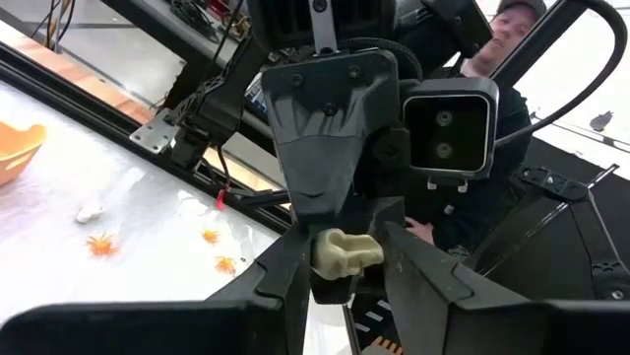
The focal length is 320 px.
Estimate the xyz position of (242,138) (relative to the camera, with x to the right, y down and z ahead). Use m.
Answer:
(-0.209, -0.116, 0.887)

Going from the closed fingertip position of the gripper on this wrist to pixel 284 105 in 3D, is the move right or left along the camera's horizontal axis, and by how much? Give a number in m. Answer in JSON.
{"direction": "left", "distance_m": 0.024}

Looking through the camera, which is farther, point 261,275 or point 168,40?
point 168,40

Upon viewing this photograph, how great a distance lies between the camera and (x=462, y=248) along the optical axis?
0.704m

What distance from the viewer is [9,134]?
0.344m

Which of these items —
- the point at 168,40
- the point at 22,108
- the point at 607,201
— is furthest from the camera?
the point at 607,201

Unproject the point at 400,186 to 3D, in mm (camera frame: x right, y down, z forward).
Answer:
(45, 4, 175)

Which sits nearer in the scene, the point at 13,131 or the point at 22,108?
the point at 13,131

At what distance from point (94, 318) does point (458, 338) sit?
0.056 meters

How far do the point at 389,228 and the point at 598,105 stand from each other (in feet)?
12.354

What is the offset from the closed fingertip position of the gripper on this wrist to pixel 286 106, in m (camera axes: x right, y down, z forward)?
(-0.023, -0.050, 0.024)

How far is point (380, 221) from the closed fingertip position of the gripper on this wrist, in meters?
0.046

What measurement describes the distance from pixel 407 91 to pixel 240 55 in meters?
0.379

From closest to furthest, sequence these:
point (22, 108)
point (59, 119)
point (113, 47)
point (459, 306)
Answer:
point (459, 306)
point (22, 108)
point (59, 119)
point (113, 47)

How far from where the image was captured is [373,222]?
146 millimetres

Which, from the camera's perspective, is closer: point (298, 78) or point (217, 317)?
point (217, 317)

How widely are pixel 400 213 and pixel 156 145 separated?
489 millimetres

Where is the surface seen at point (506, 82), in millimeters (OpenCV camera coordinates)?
(310, -161, 520)

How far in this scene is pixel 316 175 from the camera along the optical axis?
10.2cm

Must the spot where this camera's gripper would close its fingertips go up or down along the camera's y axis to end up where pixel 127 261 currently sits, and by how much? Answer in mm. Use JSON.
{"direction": "down", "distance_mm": 72}

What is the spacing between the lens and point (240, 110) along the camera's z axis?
524 millimetres

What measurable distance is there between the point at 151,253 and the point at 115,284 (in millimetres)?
61

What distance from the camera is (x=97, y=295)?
1.003ft

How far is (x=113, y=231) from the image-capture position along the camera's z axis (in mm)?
375

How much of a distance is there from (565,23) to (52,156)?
0.753 metres

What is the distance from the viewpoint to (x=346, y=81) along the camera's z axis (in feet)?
0.435

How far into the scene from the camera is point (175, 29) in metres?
0.768
